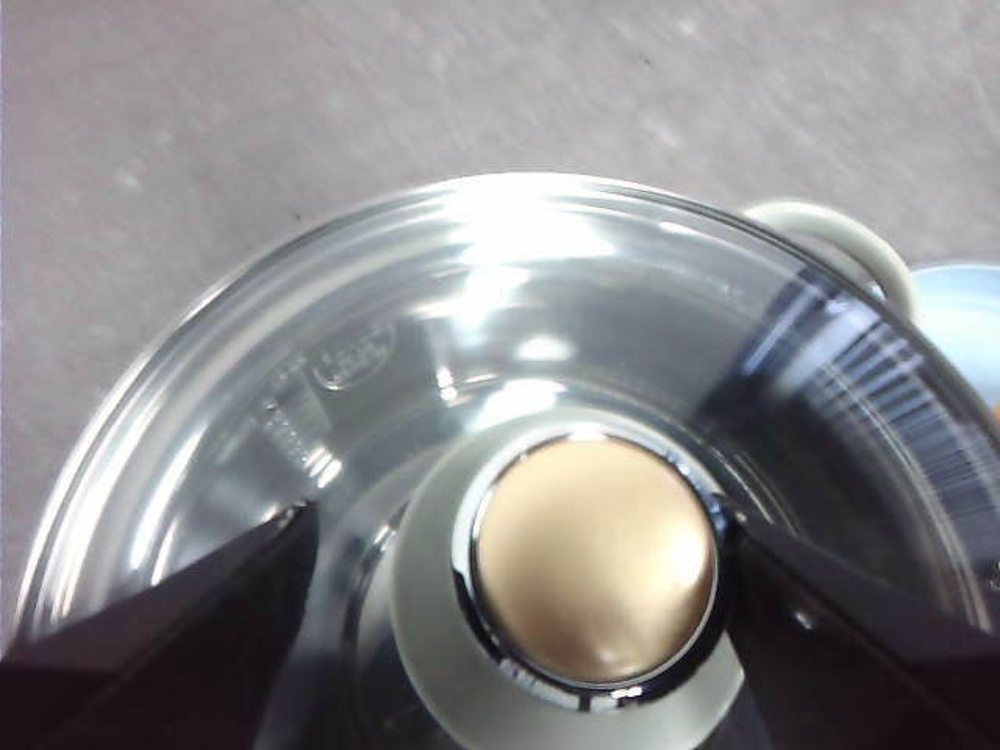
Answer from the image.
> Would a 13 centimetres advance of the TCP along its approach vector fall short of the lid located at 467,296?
no
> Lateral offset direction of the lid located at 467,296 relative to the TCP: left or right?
Left, I think.
